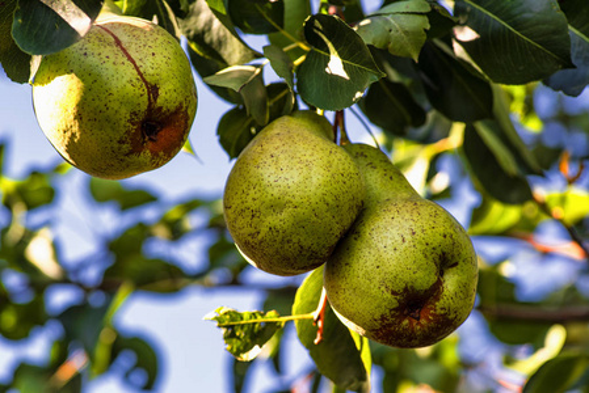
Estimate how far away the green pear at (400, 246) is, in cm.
104.0
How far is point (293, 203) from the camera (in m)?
1.037
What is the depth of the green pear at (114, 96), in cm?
102.4
